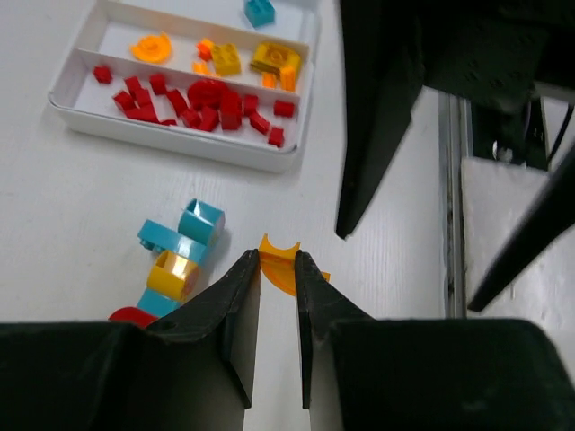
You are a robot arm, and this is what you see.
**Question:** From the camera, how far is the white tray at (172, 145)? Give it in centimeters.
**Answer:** Its depth is about 39.3 cm.

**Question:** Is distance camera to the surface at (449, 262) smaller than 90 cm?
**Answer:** Yes

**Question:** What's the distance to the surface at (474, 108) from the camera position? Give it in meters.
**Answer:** Roughly 0.493 m.

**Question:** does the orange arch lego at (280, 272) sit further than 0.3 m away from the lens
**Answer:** No

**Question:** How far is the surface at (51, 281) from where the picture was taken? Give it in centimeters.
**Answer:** 35.0 cm from the camera.

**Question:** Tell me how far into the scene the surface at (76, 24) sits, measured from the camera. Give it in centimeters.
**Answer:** Close to 44.3 cm.

